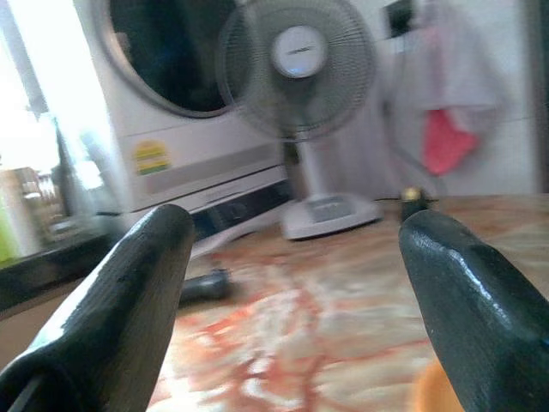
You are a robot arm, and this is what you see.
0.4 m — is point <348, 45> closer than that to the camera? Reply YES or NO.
NO.

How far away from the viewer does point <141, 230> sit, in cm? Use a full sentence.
Looking through the camera, point <141, 230> is about 8.4 cm away.

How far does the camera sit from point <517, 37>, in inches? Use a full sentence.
Point <517, 37> appears at a camera distance of 31.3 in.

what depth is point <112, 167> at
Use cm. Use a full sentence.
The z-distance from the camera to point <112, 167> is 91.6 cm.

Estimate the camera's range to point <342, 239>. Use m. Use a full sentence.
Looking through the camera, point <342, 239> is about 0.778 m away.

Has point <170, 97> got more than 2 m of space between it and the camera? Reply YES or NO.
NO.

